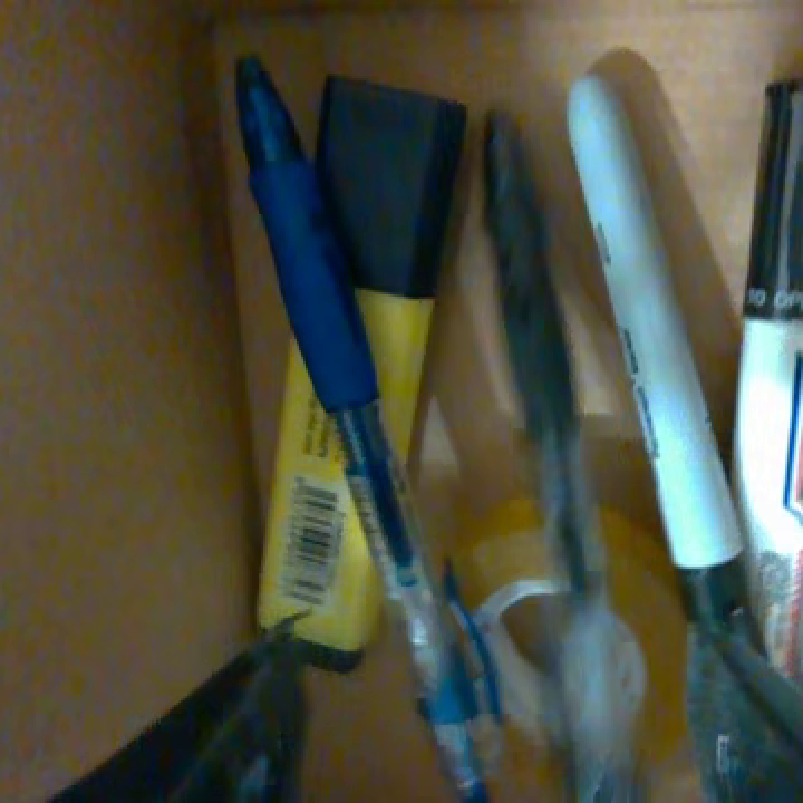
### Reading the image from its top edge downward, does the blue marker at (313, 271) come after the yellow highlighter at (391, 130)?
yes

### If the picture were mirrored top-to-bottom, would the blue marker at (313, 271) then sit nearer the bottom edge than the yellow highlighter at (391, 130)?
no

